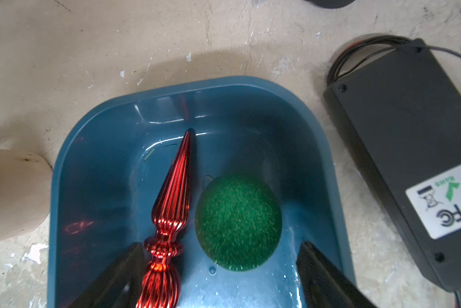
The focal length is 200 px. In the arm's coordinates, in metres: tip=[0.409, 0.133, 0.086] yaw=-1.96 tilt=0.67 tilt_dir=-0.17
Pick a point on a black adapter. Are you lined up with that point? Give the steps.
Black adapter: pixel (428, 158)
Where the gripper would land, going straight down: (226, 242)
Error right in the image ≈ 0.128 m
Error up in the image ≈ 0.047 m
Image right, in the arm's axes = (cos(yaw), sin(yaw)) = (cos(-1.96), sin(-1.96)) = (-0.379, -0.925)
Image up, in the arm's axes = (-sin(yaw), cos(yaw)) = (0.925, -0.379)
Move = error right * image right + error up * image up = 0.128 * (-0.379, -0.925) + 0.047 * (0.925, -0.379) = (-0.005, -0.136) m
New position = tip + move = (0.409, 0.133) + (-0.005, -0.136) = (0.404, -0.003) m
Length of the move = sqrt((-0.005)^2 + (-0.136)^2) = 0.136 m
Lined up (within 0.02 m)? 0.136 >= 0.02, so no
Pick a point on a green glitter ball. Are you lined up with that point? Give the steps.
Green glitter ball: pixel (237, 214)
Where the gripper would land, going straight down: (226, 242)
Error right in the image ≈ 0.007 m
Error up in the image ≈ 0.014 m
Image right, in the arm's axes = (cos(yaw), sin(yaw)) = (cos(-1.96), sin(-1.96)) = (-0.379, -0.925)
Image up, in the arm's axes = (-sin(yaw), cos(yaw)) = (0.925, -0.379)
Move = error right * image right + error up * image up = 0.007 * (-0.379, -0.925) + 0.014 * (0.925, -0.379) = (0.010, -0.012) m
New position = tip + move = (0.409, 0.133) + (0.010, -0.012) = (0.419, 0.121) m
Length of the move = sqrt(0.010^2 + (-0.012)^2) = 0.016 m
Lined up (within 0.02 m)? 0.016 < 0.02, so yes
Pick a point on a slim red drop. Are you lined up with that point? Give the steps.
Slim red drop: pixel (159, 298)
Where the gripper would land, going straight down: (226, 242)
Error right in the image ≈ -0.049 m
Error up in the image ≈ -0.043 m
Image right, in the arm's axes = (cos(yaw), sin(yaw)) = (cos(-1.96), sin(-1.96)) = (-0.379, -0.925)
Image up, in the arm's axes = (-sin(yaw), cos(yaw)) = (0.925, -0.379)
Move = error right * image right + error up * image up = -0.049 * (-0.379, -0.925) + (-0.043) * (0.925, -0.379) = (-0.021, 0.062) m
New position = tip + move = (0.409, 0.133) + (-0.021, 0.062) = (0.388, 0.195) m
Length of the move = sqrt((-0.021)^2 + 0.062^2) = 0.065 m
Lined up (within 0.02 m)? 0.065 >= 0.02, so no
